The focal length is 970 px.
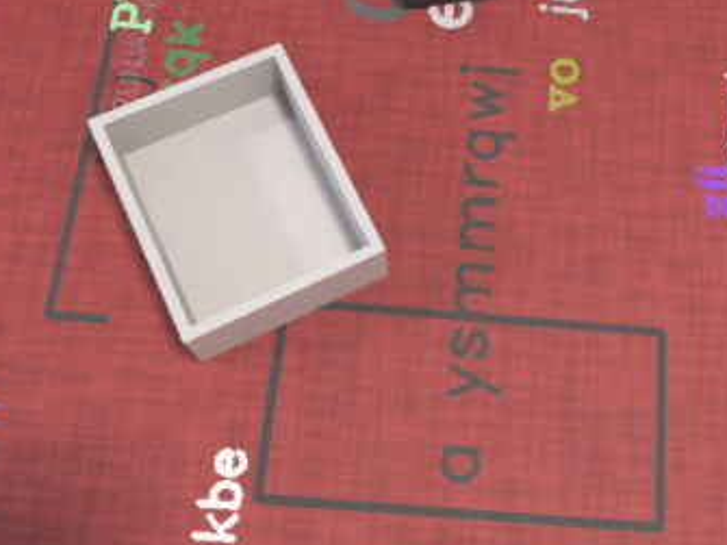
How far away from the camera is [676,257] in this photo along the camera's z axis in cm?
36.4

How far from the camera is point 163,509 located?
1.143ft

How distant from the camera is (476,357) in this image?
35.7 centimetres

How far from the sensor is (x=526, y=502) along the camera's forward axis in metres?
0.341

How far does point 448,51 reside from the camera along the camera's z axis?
396mm

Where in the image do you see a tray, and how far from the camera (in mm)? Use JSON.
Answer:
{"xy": [239, 200], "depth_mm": 378}

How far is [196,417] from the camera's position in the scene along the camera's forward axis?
1.172ft
